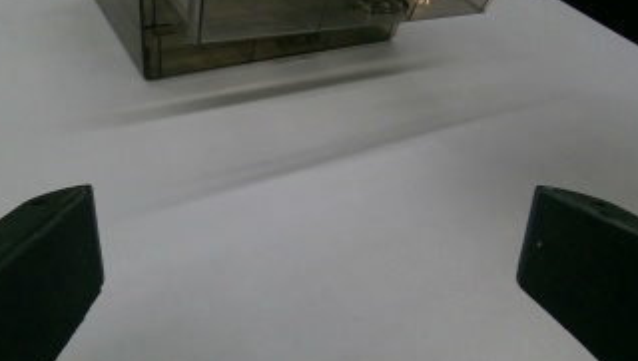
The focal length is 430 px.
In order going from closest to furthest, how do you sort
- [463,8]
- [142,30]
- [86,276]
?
[86,276] < [142,30] < [463,8]

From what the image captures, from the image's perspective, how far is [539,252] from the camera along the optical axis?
9.2 cm

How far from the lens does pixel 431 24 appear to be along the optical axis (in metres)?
0.47

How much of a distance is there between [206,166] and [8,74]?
0.477ft

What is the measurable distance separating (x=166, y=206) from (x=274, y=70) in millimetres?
157

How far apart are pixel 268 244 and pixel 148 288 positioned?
0.205 feet

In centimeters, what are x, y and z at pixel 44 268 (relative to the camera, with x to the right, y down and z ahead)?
(-4.7, 1.5, 6.9)

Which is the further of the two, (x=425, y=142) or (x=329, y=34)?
(x=329, y=34)

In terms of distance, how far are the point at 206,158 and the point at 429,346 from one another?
6.15 inches

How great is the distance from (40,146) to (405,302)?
0.21 m

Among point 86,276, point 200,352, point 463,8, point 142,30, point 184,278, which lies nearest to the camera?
point 86,276

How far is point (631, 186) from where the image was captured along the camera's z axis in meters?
0.34

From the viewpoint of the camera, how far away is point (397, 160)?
0.967 ft

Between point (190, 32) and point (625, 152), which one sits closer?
point (190, 32)

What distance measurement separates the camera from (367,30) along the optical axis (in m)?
0.39

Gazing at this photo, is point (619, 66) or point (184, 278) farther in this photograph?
point (619, 66)

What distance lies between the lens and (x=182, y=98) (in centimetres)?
28.5

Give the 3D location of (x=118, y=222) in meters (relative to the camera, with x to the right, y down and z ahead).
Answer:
(-0.100, 0.021, 0.206)

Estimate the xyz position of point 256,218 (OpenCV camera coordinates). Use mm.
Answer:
(-34, 20, 231)

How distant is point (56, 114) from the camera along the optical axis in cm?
24.6

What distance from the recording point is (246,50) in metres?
0.33

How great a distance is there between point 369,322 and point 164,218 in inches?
4.48

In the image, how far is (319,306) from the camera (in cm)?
20.3
